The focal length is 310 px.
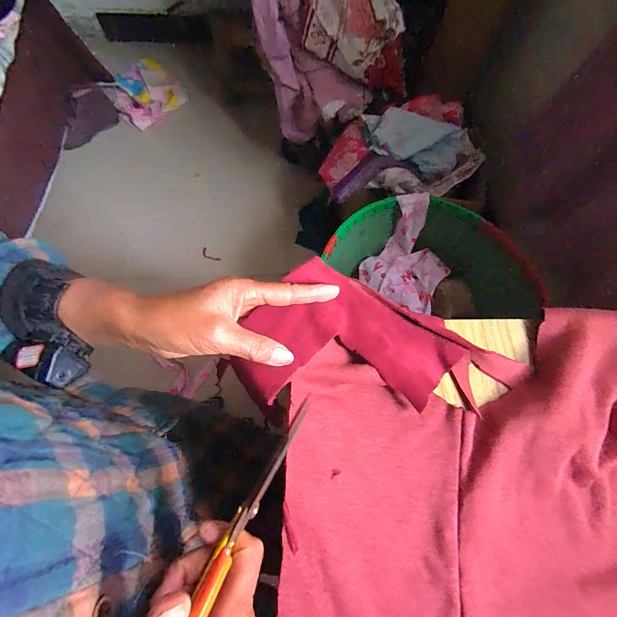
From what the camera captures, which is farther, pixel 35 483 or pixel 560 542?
pixel 560 542

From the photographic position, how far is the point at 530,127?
2.853 ft

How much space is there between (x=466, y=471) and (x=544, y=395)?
9.5 centimetres

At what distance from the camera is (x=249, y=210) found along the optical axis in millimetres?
1673

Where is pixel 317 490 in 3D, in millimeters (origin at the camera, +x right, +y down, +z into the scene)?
(8, 151, 258)

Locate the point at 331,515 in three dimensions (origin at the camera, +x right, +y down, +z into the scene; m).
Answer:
(0.019, 0.169, 0.253)

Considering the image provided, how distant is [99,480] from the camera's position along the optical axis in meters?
0.214

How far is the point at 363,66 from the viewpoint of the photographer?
90.1 centimetres

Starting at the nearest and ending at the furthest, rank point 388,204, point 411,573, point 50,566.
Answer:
point 50,566 < point 411,573 < point 388,204

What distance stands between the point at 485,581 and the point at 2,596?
0.307 metres

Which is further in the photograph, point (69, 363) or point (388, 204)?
point (388, 204)

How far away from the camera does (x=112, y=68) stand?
4.853ft

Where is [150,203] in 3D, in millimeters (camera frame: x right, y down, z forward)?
(-816, -540, 1616)

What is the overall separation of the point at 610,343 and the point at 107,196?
1.899m

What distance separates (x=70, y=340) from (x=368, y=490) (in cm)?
28.7

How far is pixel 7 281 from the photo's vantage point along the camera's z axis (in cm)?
26.2

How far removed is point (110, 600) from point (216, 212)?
170.3 centimetres

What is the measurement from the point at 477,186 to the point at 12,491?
1.117 m

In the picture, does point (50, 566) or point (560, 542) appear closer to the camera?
point (50, 566)

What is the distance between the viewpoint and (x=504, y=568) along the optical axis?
249 mm

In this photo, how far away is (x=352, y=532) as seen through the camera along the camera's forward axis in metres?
0.251

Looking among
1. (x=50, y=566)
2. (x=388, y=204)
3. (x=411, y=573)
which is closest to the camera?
(x=50, y=566)

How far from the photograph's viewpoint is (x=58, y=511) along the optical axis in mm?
170
